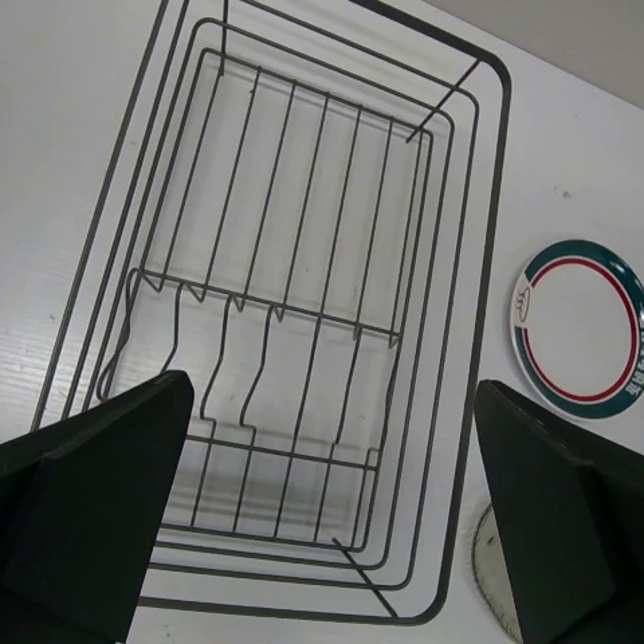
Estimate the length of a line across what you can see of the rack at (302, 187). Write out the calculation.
Actual size ≈ 33.7 cm
Edge pixels: (74, 279), (481, 331)
Size in pixels = √((481 − 74)² + (331 − 279)²) = 410 px
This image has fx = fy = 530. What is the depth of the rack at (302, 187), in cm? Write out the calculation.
Depth = focal length × actual size ÷ size in pixels = 530 × 33.7 ÷ 410 = 43.6 cm
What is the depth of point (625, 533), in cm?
6.7
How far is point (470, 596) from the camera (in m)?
0.445
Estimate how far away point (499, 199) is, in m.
0.475
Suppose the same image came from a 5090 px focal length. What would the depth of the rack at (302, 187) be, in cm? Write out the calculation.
Depth = focal length × actual size ÷ size in pixels = 5090 × 33.7 ÷ 410 = 418.4 cm
